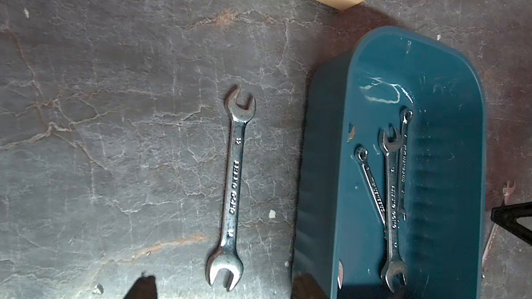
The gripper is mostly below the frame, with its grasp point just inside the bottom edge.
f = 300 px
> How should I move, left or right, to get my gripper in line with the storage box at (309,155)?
I'm going with right.
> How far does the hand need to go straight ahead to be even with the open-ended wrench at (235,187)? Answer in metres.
Still 0.134 m.
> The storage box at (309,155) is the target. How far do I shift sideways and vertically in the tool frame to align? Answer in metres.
The in-plane displacement from the gripper axis to the storage box at (309,155) amounts to 0.072 m right and 0.052 m down.
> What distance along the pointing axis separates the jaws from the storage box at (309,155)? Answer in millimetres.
Roughly 151 mm ahead of the tips.
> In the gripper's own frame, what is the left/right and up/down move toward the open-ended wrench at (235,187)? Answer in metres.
Move the gripper 0.009 m right and 0.070 m down.
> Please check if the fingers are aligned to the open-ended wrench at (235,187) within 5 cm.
No.
